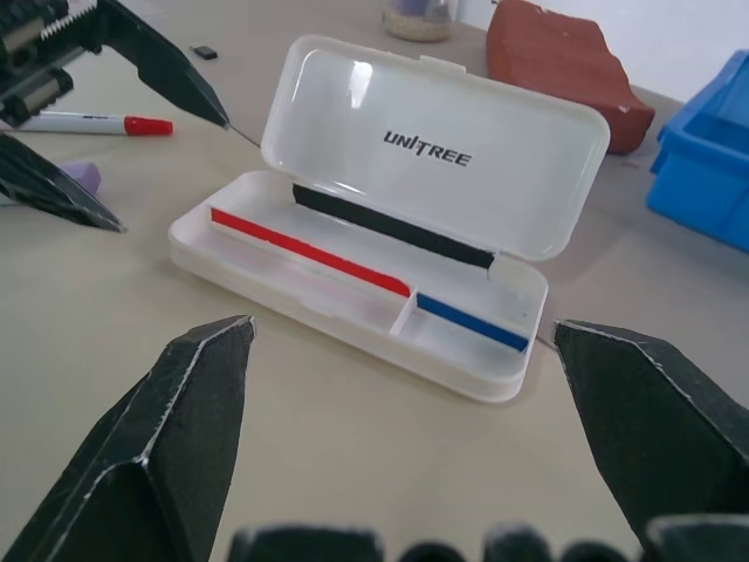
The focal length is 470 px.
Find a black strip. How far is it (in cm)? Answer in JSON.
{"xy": [318, 201], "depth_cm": 29.1}
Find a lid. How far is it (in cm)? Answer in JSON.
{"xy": [485, 163], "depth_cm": 26.3}
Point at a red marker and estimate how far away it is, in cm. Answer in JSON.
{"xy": [134, 128], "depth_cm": 34.6}
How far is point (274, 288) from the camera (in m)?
0.229
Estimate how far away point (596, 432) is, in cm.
8.4
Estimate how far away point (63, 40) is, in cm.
19.3
